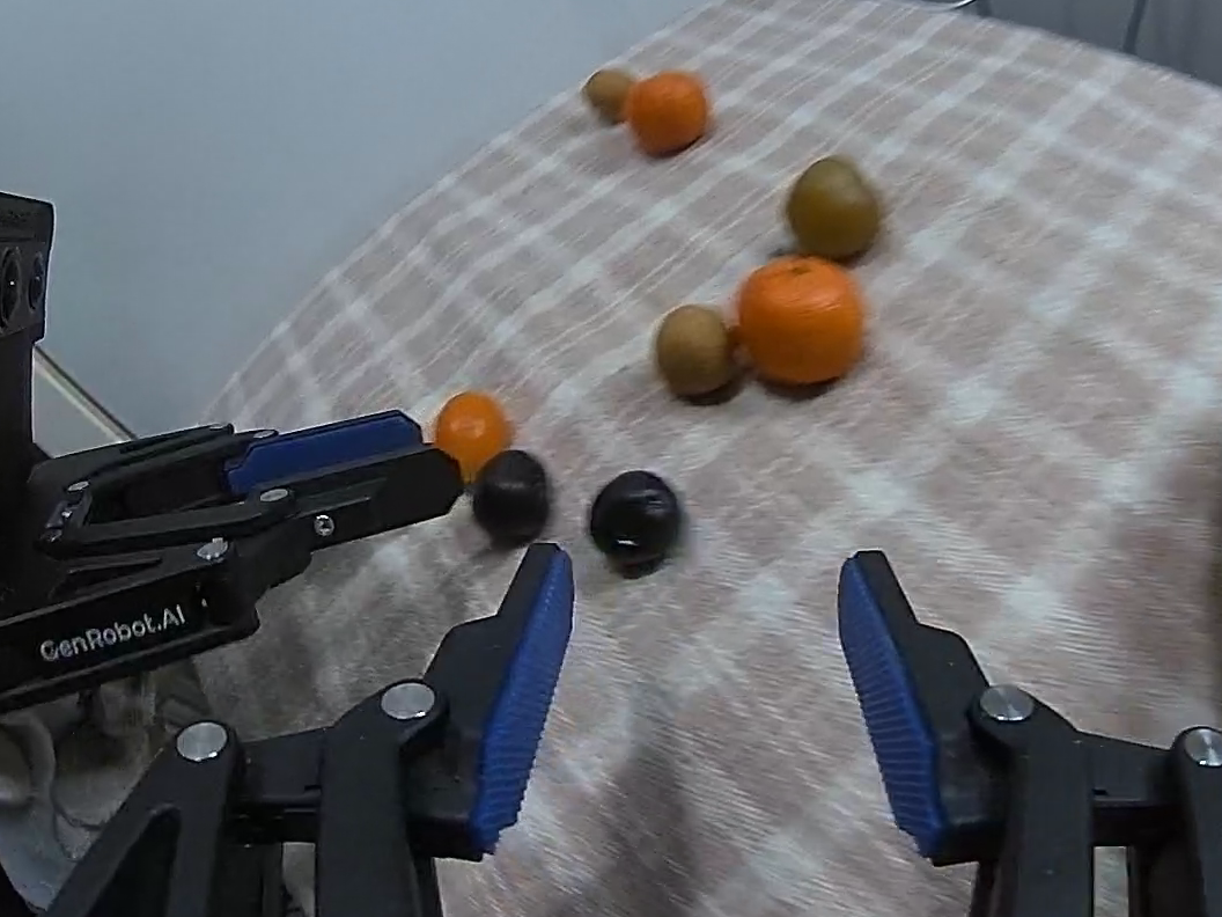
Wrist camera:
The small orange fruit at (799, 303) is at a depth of 188 mm.
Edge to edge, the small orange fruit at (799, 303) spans 34 mm.
